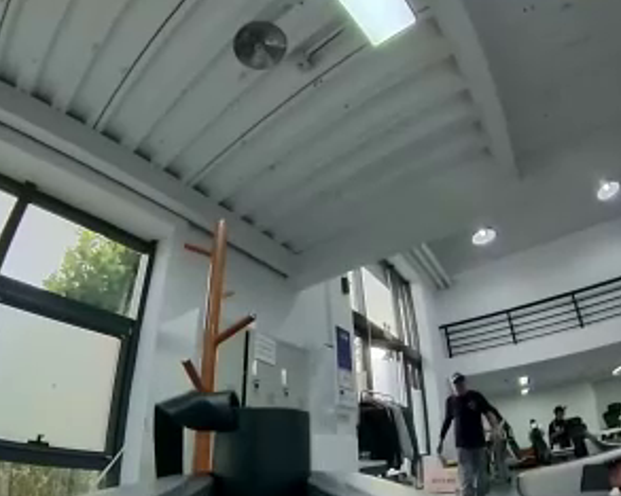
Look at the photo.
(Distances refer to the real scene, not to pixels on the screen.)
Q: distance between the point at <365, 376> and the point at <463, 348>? 3.08 metres
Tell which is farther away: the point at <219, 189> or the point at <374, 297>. the point at <374, 297>
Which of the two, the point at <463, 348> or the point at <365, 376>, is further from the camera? the point at <463, 348>
